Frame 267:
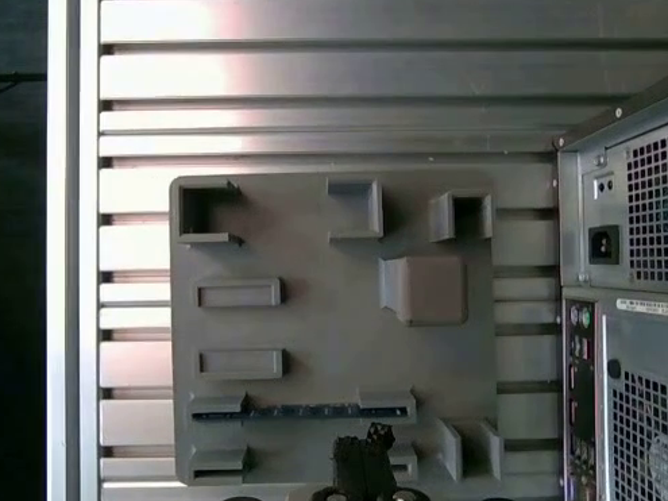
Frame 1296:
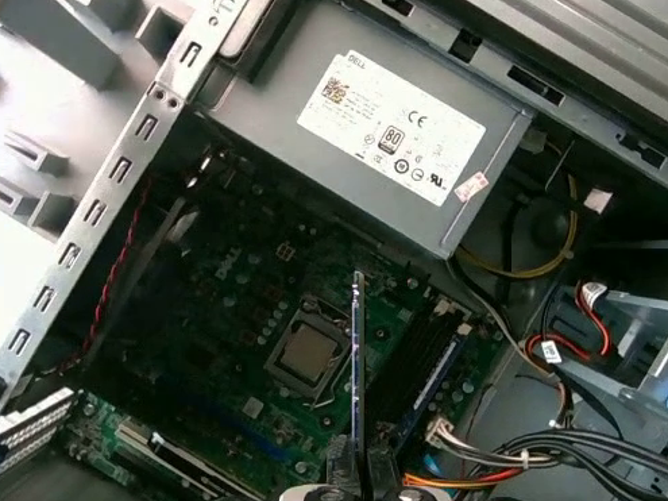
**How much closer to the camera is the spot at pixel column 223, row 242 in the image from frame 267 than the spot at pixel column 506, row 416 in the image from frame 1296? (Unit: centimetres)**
7.5 cm

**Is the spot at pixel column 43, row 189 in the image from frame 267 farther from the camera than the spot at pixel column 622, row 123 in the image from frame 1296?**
Yes

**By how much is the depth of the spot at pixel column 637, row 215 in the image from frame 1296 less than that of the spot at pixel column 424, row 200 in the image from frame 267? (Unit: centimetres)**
5.3 cm

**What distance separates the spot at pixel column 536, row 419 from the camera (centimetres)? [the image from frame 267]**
36.7 cm

